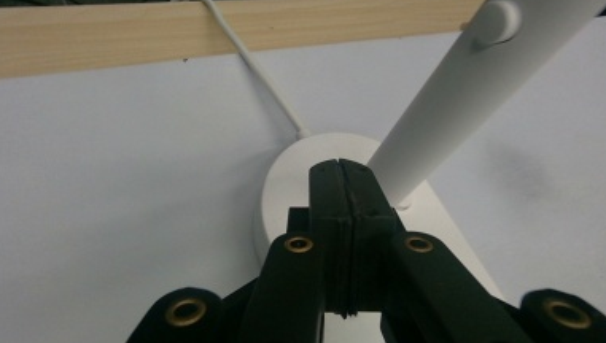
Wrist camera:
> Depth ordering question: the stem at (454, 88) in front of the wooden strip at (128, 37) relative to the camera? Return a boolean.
True
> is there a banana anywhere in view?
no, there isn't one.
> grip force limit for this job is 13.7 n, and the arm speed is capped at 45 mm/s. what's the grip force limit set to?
the grip force limit is 13.7 n.
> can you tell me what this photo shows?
a dark gripper with its jaws closed is over a round white base with a slanted white arm and a cable, on a pale surface with a wooden edge behind it.
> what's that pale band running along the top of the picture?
it's a light wooden strip with a visible grain.
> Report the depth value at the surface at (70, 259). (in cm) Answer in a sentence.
The depth is 15.7 cm.
